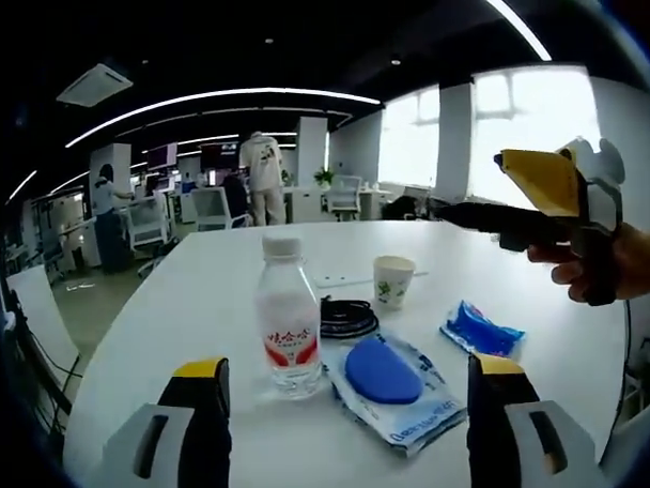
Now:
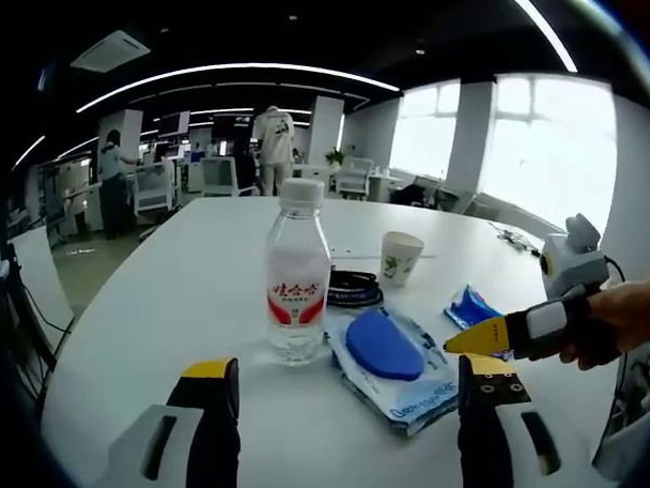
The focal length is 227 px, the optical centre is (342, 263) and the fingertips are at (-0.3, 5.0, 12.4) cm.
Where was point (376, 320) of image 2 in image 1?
[373, 347]
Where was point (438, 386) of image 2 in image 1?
[437, 406]
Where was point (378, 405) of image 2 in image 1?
[378, 430]
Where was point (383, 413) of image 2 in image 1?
[383, 438]
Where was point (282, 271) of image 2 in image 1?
[275, 318]
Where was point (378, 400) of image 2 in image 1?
[378, 426]
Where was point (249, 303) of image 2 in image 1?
[248, 341]
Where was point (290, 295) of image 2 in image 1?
[284, 342]
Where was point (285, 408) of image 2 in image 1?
[291, 440]
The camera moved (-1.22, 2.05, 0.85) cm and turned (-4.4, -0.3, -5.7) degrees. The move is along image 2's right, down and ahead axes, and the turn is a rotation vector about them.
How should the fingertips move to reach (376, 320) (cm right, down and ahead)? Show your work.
In image 1: (373, 347)
Lens distortion: too large to triangulate
Depth by eye ≈ 28.2 cm
Right of the camera ≈ 4.4 cm
Down from the camera ≈ 7.3 cm
From the fingertips = (right, down, depth) - fingertips = (4.4, 7.3, 28.2) - (-0.3, 5.0, 12.4) = (4.7, 2.3, 15.8) cm
Would closing now pinch that exact spot? no
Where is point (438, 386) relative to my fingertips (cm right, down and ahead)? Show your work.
In image 1: (437, 406)
Lens distortion: large, but it has little effect on this depth
With the camera's turn undone = (437, 406) rotated by (4.4, 0.3, 5.7) degrees = (421, 391)
Disparity in x = 421 - 438 = -17 px
Pixels from centre = 421 - 342 = 79 px
Depth = (focal length · move right - pixels from centre · move ahead) / disparity = (227 · (-1.22) - 79 · 0.85) / (-17) = (-276.94 - 67.15) / (-17) = -344.09 / (-17) = 20.2 cm
Right of the camera ≈ 10.4 cm
Down from the camera ≈ 13.2 cm
From the fingertips = (right, down, depth) - fingertips = (10.4, 13.2, 20.2) - (-0.3, 5.0, 12.4) = (10.7, 8.2, 7.8) cm
Would closing now pinch that exact spot? no
